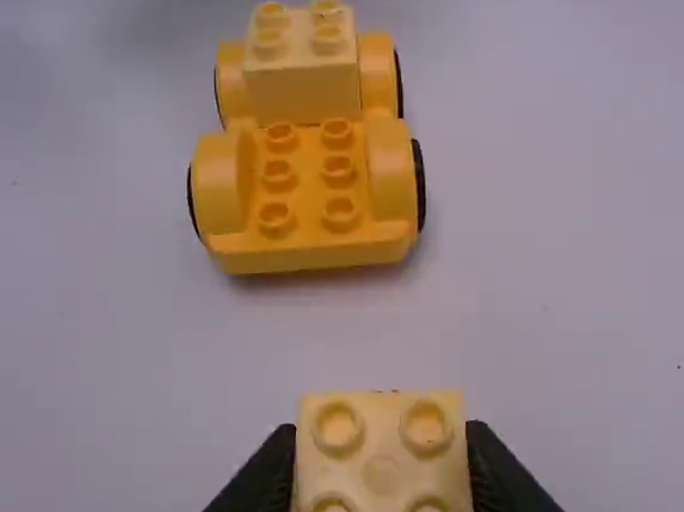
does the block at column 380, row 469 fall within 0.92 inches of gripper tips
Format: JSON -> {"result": true}
